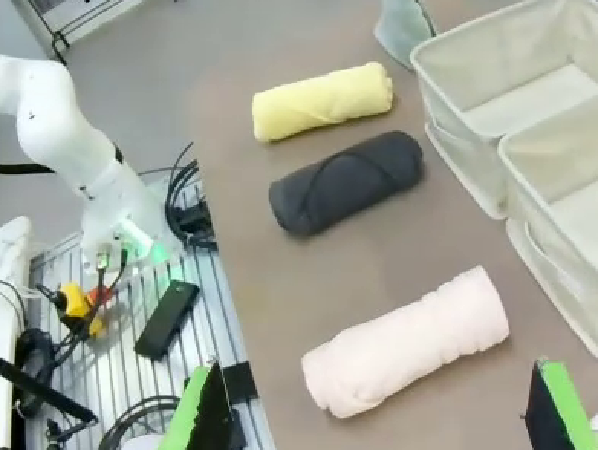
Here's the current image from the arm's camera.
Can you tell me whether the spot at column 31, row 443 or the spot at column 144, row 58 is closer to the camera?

The spot at column 31, row 443.

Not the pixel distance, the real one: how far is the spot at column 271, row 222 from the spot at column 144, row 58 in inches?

115 inches.

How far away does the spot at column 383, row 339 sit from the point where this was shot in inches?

21 inches.

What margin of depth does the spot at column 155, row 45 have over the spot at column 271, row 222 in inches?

105 inches.

